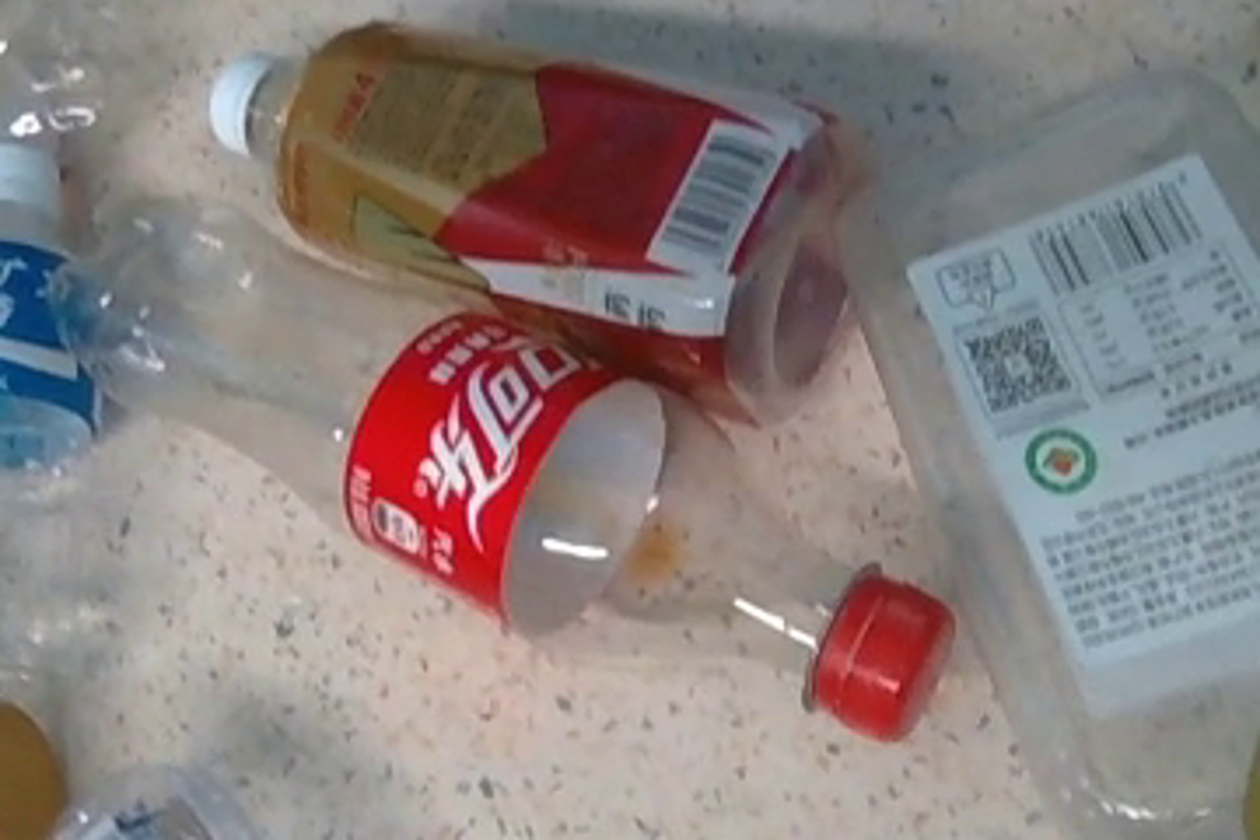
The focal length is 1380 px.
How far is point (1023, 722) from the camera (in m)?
0.24
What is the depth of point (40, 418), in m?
0.37
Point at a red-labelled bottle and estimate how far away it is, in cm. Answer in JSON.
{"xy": [565, 491], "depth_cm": 28.2}
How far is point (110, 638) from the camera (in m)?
0.38
